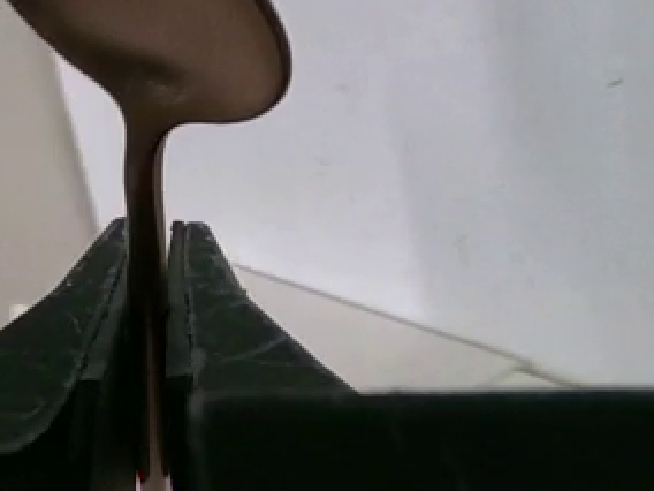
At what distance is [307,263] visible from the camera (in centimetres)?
36.4

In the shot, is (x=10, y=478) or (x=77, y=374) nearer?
(x=10, y=478)

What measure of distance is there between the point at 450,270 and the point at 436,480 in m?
0.274

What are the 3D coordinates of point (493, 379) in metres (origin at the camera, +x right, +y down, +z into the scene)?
(0.050, 0.040, 0.292)

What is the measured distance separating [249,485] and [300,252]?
1.093 feet

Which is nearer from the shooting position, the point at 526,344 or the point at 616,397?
the point at 616,397

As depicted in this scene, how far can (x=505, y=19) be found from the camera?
25.0 cm

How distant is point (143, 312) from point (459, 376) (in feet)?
0.625

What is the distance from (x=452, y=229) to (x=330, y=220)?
5.9 centimetres

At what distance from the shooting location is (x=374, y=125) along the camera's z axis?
305 millimetres

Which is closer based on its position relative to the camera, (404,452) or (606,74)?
(404,452)

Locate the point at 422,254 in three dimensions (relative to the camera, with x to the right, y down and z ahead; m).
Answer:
(0.031, 0.002, 0.312)

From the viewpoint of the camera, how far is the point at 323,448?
0.034 m

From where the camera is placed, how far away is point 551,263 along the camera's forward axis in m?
0.272

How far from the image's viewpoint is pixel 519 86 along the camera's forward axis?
0.256 meters

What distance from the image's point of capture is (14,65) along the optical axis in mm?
467

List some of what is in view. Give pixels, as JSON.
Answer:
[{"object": "copper spoon", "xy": [180, 26]}]

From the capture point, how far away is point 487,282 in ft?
0.968
